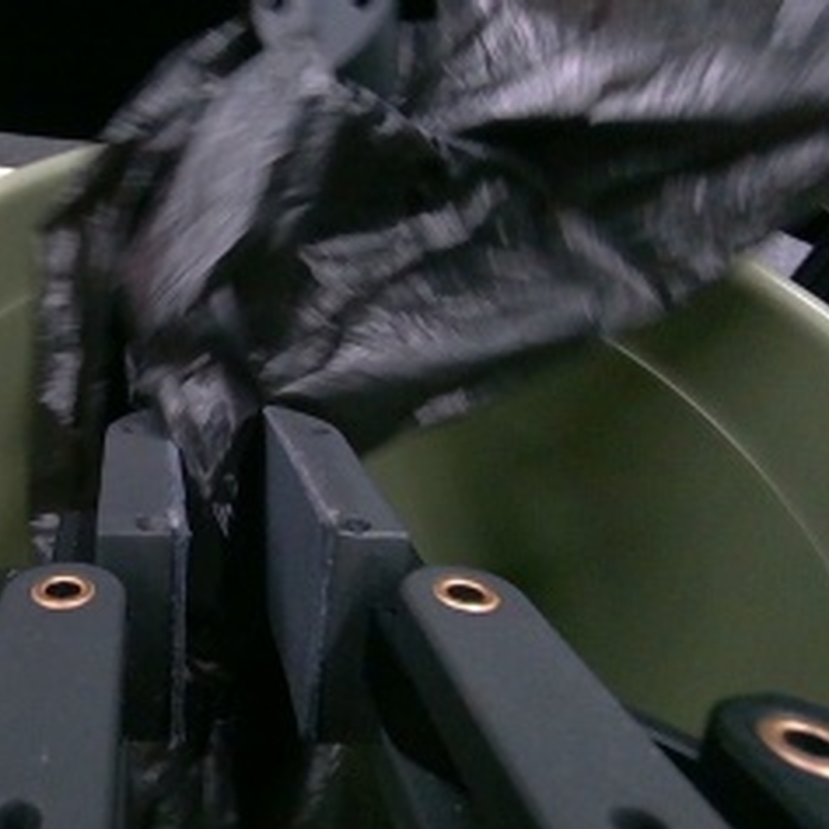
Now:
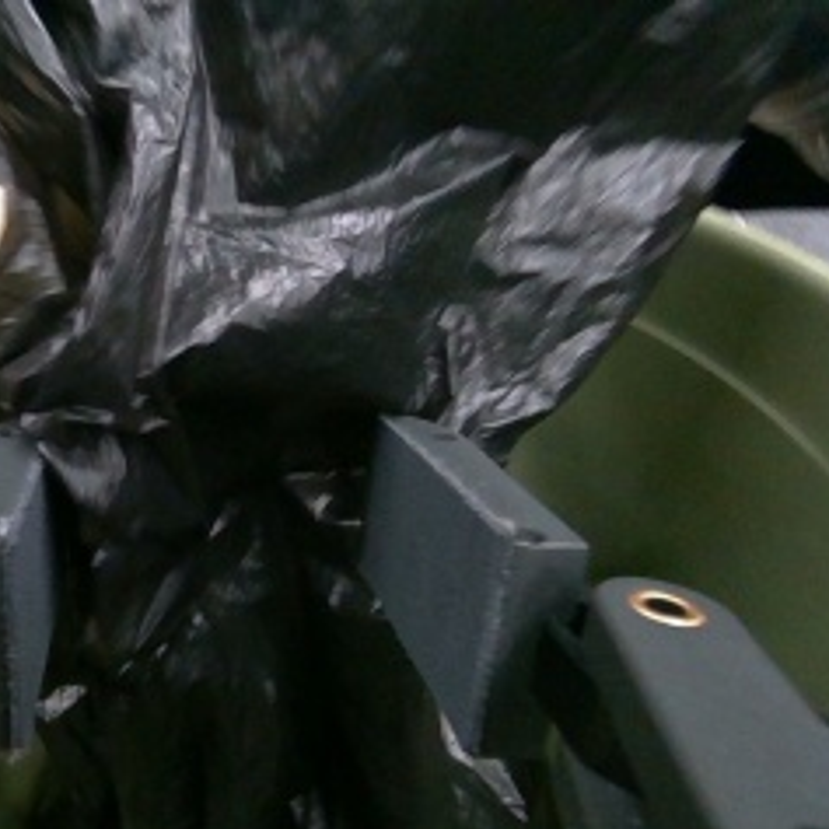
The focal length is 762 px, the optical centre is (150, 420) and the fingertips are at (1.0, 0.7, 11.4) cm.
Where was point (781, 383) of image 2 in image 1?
[722, 390]
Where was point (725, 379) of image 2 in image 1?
[670, 386]
